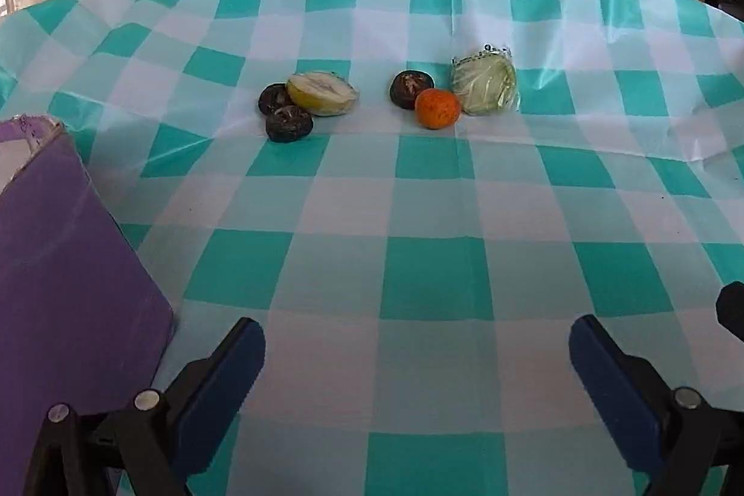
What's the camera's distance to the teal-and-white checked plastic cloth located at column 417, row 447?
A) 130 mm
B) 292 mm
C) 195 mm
A) 130 mm
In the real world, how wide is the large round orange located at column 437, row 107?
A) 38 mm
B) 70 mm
A) 38 mm
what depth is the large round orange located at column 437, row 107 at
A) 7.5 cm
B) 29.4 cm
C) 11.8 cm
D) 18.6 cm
B) 29.4 cm
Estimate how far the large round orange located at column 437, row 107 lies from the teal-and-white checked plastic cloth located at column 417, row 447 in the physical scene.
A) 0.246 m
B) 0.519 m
A) 0.246 m
